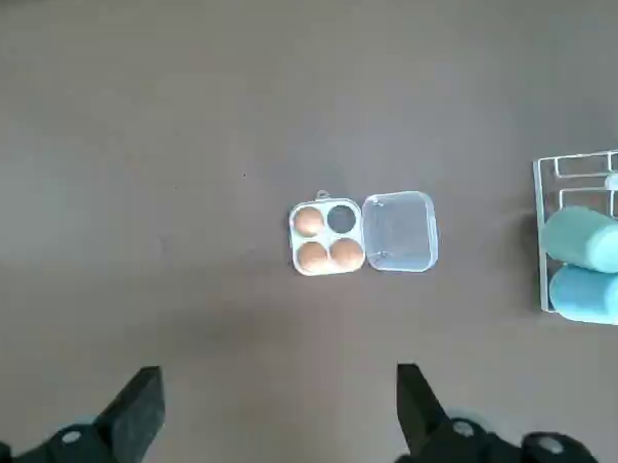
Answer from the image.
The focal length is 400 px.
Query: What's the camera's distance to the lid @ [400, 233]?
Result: 21.8 inches.
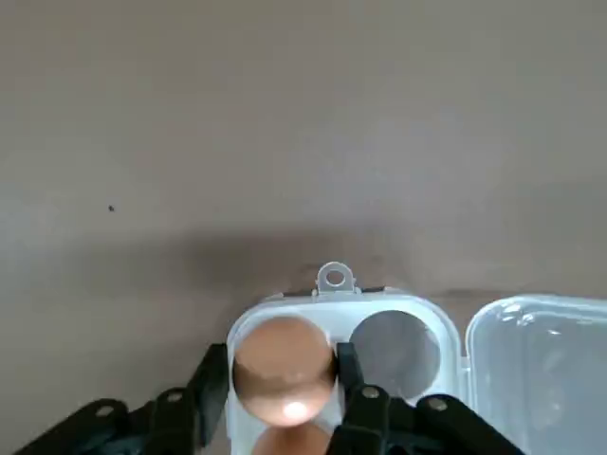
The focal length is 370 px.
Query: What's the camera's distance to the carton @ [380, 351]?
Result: 6.7 inches.
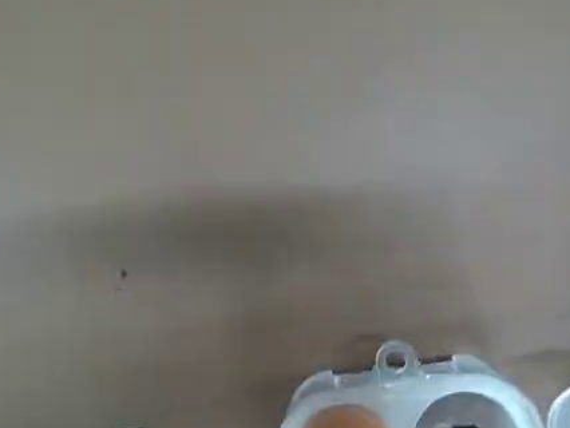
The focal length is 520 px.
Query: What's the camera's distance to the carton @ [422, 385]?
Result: 7.6 inches.
